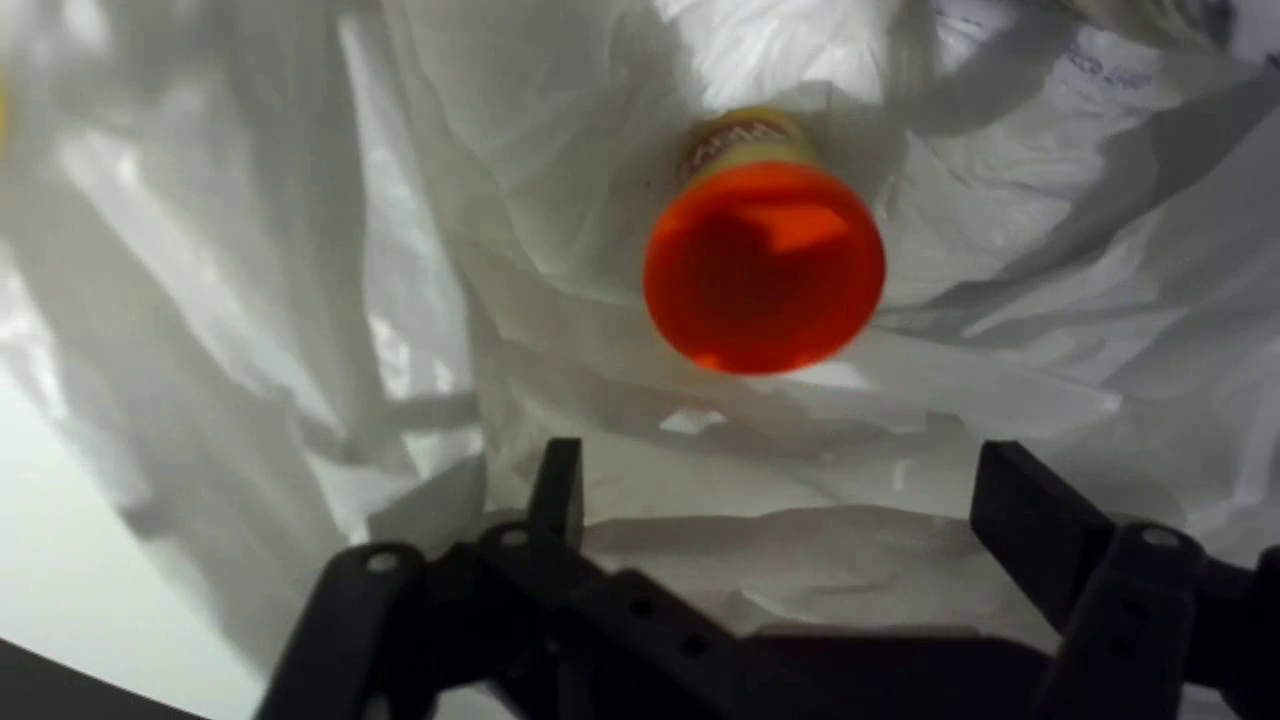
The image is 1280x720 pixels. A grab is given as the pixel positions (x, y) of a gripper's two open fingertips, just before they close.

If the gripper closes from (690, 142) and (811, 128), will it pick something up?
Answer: No

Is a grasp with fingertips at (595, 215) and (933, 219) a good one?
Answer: Yes

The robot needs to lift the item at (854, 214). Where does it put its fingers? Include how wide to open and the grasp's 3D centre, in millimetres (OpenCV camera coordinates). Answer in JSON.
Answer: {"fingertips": [[615, 233], [917, 206]], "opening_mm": 73, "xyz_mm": [29, -35, 179]}

